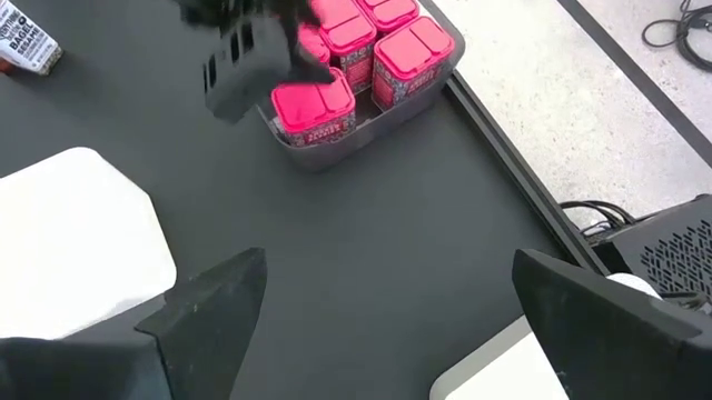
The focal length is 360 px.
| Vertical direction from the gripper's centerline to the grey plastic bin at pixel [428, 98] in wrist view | up |
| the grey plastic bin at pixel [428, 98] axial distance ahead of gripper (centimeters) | 29.7 |
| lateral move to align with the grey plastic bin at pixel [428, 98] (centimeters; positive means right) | +6.3 |
